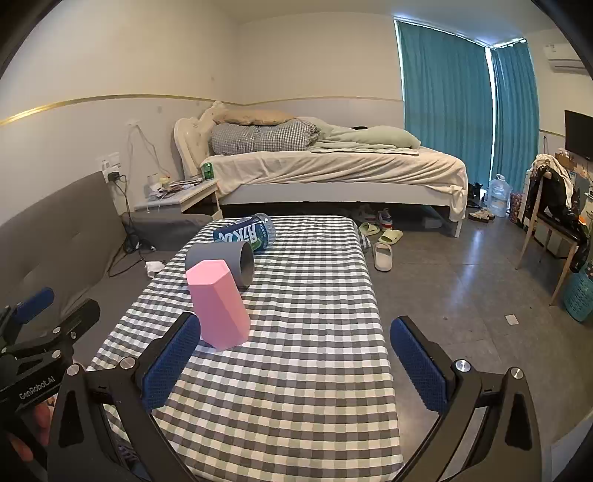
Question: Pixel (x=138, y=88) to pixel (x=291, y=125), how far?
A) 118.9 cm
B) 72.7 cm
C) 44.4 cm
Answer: A)

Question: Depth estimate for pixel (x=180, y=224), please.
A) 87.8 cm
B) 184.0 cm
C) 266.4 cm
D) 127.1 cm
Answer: A)

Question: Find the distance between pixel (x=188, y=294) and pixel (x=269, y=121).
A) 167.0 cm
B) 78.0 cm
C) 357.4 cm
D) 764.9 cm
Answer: A)

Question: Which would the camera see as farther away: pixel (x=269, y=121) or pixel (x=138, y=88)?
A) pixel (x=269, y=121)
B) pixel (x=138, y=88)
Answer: A)

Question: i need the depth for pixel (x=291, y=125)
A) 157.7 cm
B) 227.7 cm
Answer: A)

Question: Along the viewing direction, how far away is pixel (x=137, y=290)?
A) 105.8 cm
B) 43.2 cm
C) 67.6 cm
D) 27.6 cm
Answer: C)

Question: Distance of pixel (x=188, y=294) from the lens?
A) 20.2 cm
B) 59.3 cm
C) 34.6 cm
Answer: C)

